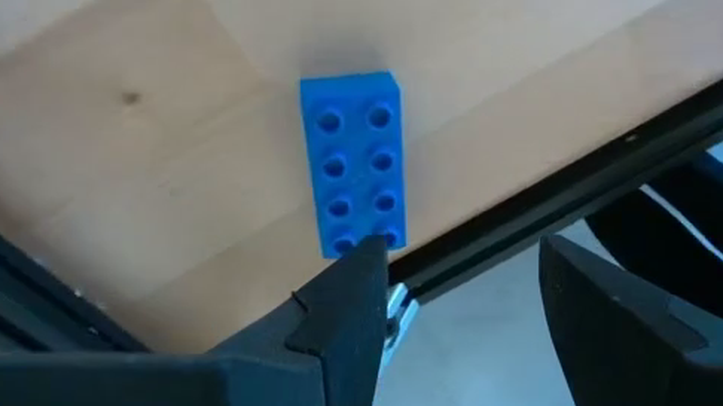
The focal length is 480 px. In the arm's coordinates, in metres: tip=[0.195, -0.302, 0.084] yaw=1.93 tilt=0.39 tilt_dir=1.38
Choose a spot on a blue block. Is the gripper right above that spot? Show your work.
Blue block: pixel (353, 101)
Going straight down, the gripper lands at: (379, 137)
Error right in the image ≈ -0.008 m
Error up in the image ≈ 0.013 m
Image right, in the arm's axes = (cos(yaw), sin(yaw)) = (cos(1.93), sin(1.93)) = (-0.352, 0.936)
Image up, in the arm's axes = (-sin(yaw), cos(yaw)) = (-0.936, -0.352)
Move = error right × image right + error up × image up = -0.008 × (-0.352, 0.936) + 0.013 × (-0.936, -0.352) = (-0.009, -0.012) m
Target = tip + move = (0.195, -0.302) + (-0.009, -0.012) = (0.186, -0.314) m
Distance to move = √((-0.009)² + (-0.012)²) = 0.015 m
Lined up (within 0.02 m)? 0.015 < 0.02, so yes
